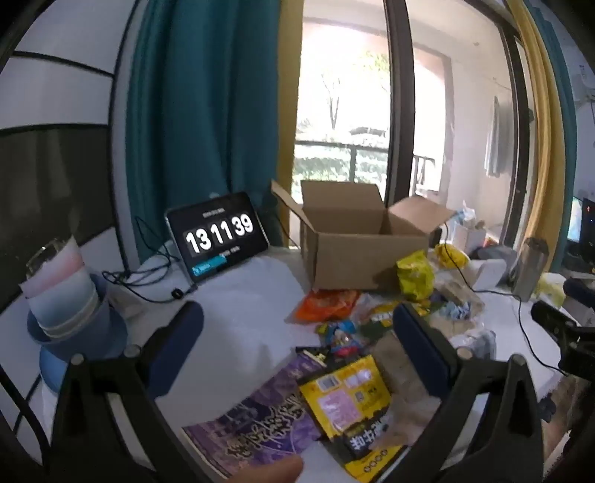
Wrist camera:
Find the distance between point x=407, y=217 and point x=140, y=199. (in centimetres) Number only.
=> 70.9
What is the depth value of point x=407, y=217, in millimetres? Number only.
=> 568
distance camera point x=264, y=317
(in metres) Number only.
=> 0.386
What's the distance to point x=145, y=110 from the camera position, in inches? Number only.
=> 15.8
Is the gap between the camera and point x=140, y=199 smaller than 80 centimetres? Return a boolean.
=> true
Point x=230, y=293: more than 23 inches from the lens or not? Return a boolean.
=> false
